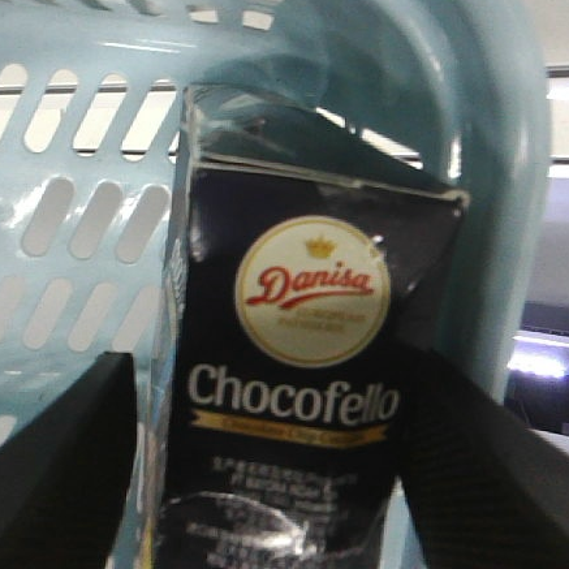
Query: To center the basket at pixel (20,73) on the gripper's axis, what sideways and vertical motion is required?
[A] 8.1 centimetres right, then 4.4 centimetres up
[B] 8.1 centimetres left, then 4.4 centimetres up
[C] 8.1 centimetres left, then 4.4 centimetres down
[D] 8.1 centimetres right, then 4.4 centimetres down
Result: B
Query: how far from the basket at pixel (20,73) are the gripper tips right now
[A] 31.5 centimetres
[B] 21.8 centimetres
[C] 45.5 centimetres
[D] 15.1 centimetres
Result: D
